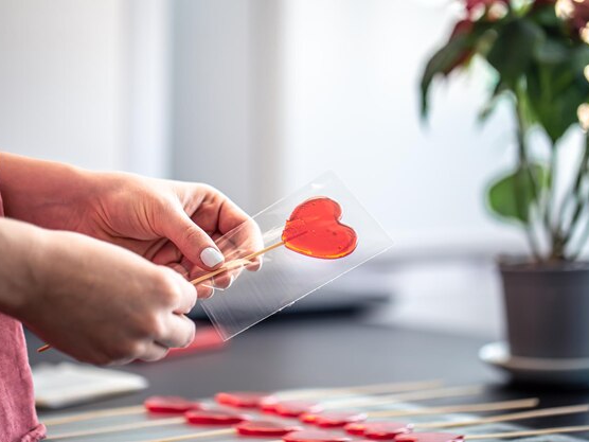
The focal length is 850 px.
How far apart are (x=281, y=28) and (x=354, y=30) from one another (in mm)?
374

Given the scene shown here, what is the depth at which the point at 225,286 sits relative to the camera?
3.08ft

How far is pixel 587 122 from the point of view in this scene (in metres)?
1.39

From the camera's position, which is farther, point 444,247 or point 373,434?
point 444,247

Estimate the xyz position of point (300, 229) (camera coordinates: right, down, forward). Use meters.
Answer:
(0.01, 0.01, 0.93)

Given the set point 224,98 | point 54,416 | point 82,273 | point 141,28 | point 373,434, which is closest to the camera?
point 82,273

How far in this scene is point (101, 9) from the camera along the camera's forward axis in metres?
2.97

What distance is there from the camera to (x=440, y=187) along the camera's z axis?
4095mm

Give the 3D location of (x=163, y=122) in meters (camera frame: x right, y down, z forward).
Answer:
(-0.50, -0.38, 3.25)

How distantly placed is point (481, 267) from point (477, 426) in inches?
132

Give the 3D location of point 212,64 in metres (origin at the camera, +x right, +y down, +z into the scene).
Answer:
(-0.36, -0.69, 3.73)

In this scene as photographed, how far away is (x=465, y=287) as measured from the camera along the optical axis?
4.26 m

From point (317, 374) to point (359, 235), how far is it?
0.58 metres

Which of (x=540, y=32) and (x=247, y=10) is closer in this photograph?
(x=540, y=32)

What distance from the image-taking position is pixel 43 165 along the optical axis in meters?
1.02

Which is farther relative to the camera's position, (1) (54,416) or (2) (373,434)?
(1) (54,416)

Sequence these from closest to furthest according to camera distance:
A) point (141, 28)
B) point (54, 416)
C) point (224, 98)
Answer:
point (54, 416)
point (141, 28)
point (224, 98)

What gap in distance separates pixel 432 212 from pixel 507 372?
8.95 ft

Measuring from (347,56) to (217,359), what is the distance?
235 cm

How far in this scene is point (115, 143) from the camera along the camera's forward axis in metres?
3.05

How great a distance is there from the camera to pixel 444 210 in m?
4.10

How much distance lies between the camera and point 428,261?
13.2 feet

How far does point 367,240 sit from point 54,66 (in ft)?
7.16
